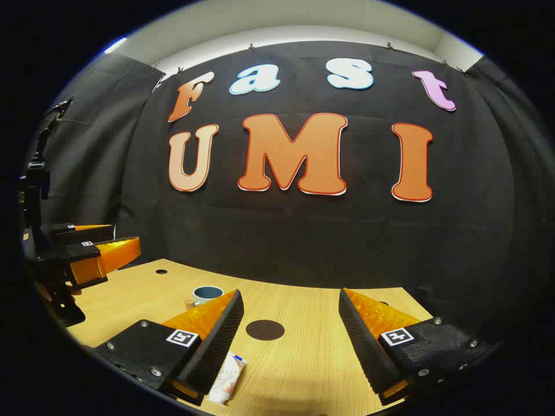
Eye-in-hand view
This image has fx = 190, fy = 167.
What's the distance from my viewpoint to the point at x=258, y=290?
57.5 cm
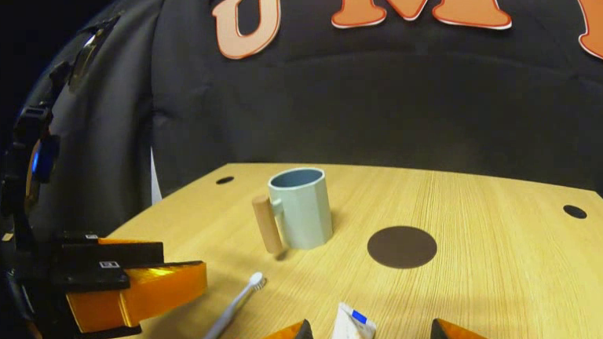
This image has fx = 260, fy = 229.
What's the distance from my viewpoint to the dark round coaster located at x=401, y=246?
28.6 cm
